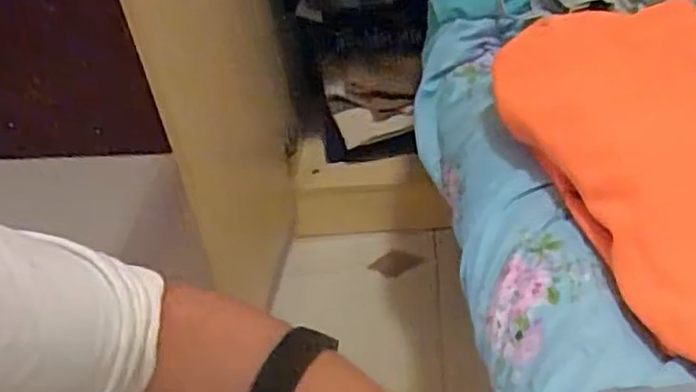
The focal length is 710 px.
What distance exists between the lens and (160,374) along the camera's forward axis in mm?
362

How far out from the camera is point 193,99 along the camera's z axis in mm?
1387

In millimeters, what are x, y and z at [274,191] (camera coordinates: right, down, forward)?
(-127, -5, 1373)

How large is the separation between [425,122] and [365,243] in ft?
1.500

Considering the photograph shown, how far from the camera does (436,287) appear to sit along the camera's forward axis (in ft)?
4.139

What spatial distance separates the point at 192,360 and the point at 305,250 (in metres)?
0.988

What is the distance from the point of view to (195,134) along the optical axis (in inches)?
54.91

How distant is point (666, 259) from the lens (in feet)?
1.636

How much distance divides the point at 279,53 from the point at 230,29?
0.308 feet

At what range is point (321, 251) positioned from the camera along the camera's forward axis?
1.343 meters

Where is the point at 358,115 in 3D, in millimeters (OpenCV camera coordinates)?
(27, -144, 1315)

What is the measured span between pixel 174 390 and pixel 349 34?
111.1cm

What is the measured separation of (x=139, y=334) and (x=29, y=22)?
0.591 metres

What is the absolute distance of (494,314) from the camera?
586 mm

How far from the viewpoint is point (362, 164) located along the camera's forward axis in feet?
4.320

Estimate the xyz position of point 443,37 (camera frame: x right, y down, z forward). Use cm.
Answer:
(12.8, -20.4, 92.5)

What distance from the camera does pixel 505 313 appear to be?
0.575 meters
